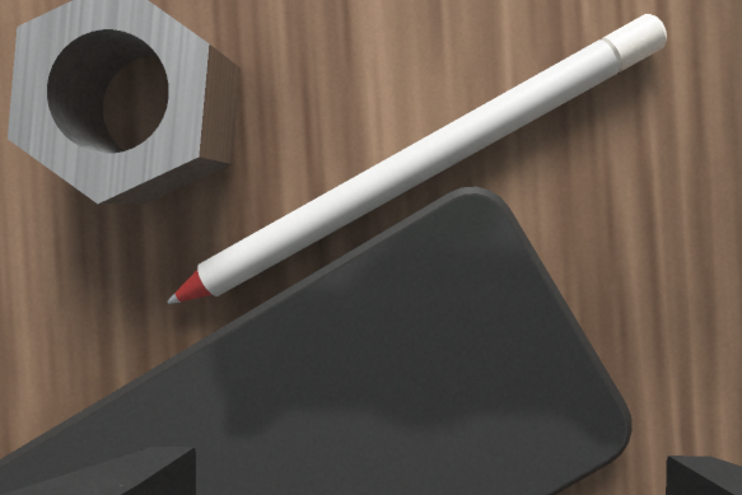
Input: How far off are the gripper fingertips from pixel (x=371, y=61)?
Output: Approximately 0.090 m.
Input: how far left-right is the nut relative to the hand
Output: 0.074 m left.
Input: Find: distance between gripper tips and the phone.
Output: Approximately 0.026 m.
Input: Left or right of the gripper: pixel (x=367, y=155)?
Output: Left.
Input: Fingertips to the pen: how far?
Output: Approximately 0.065 m.
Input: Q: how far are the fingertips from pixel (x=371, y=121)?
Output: Approximately 0.077 m.
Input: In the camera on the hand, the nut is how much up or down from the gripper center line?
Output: 0.079 m up.
